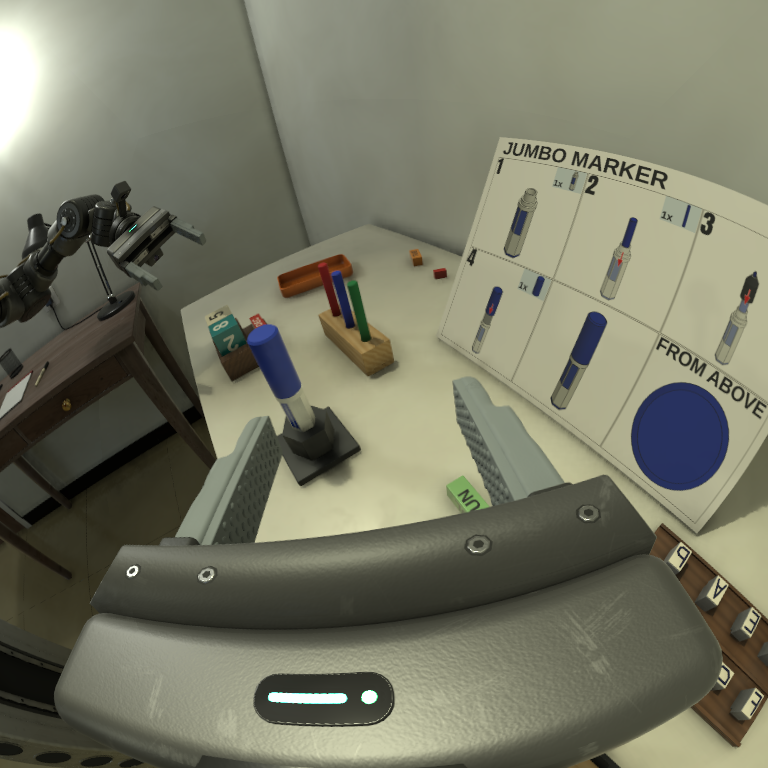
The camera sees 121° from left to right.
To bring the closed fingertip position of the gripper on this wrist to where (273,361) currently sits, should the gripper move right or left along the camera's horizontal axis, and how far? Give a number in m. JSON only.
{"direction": "left", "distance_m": 0.088}

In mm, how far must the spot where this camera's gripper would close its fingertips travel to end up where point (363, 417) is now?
286

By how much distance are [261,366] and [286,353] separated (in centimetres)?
2.6

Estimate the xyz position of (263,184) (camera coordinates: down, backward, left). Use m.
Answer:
(-0.825, -1.289, 0.498)

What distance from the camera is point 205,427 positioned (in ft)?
5.340

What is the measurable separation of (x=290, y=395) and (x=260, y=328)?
0.070 m

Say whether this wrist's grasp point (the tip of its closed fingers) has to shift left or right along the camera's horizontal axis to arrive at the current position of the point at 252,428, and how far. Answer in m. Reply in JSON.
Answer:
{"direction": "left", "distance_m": 0.044}

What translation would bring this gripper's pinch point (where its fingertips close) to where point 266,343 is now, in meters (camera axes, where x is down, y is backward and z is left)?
(-0.049, -0.144, 0.091)

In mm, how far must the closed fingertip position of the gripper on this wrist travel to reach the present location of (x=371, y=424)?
276

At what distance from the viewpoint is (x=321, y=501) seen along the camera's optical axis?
14.16 inches

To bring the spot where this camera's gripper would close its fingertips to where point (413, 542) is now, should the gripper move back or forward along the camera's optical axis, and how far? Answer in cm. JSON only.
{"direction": "back", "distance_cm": 9.3}

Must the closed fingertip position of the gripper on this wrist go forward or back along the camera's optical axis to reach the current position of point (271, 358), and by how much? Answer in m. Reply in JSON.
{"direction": "forward", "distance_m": 0.155}

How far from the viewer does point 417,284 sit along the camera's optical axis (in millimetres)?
652

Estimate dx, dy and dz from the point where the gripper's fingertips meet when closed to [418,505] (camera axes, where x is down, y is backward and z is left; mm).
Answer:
(104, -187, -42)

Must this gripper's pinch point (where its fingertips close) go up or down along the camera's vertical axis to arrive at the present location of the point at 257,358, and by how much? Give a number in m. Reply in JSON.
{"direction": "up", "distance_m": 0.037}

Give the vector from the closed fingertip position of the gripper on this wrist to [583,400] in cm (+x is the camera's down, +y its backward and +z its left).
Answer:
(0.3, -19.2, -21.9)

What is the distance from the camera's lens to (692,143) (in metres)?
0.237

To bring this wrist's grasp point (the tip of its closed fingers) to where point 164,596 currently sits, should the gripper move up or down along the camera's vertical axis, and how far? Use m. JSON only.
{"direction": "down", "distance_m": 0.026}

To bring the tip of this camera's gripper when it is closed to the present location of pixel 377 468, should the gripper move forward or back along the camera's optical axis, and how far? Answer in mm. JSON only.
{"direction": "forward", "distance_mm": 227}

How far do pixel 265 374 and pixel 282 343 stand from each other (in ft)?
0.111
